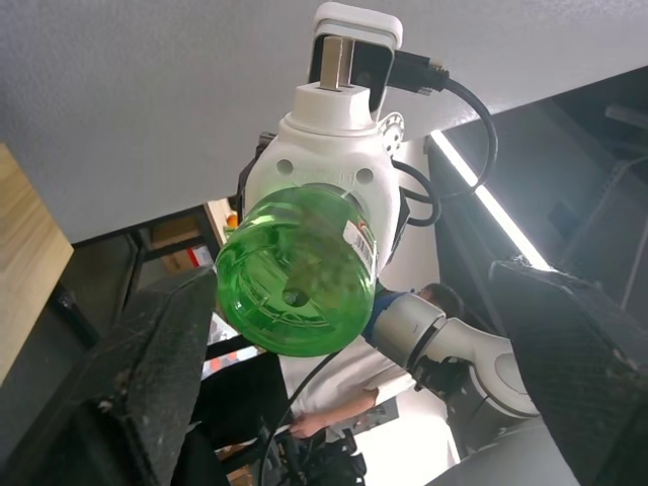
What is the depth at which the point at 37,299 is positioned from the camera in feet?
1.351

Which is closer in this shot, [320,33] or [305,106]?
[305,106]

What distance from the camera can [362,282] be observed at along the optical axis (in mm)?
110

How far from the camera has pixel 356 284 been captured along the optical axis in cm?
11.0

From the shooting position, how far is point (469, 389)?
304 mm

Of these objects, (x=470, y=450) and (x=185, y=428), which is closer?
(x=185, y=428)

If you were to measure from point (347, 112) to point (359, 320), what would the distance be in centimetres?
6.6

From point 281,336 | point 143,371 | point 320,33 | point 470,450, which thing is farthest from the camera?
point 470,450

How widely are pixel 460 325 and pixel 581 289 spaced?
276 millimetres

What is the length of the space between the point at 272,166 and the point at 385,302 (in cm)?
25.5

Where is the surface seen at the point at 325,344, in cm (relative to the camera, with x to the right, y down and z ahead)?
(0.0, 3.1, 11.7)

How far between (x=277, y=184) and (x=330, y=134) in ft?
0.082

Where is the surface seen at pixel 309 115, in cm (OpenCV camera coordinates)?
(-0.5, -4.1, 13.2)

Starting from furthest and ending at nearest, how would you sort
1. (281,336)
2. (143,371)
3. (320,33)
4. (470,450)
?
1. (470,450)
2. (320,33)
3. (281,336)
4. (143,371)

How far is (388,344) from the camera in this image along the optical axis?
350 millimetres

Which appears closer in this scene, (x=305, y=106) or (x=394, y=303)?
(x=305, y=106)

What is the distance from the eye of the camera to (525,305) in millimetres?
91

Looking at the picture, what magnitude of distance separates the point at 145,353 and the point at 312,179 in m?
0.087

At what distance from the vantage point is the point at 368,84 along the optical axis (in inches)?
7.88

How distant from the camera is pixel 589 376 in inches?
2.68

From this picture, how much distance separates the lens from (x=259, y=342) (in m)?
0.119

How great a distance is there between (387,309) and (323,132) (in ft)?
0.834

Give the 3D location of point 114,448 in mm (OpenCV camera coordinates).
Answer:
(-31, 30, 57)
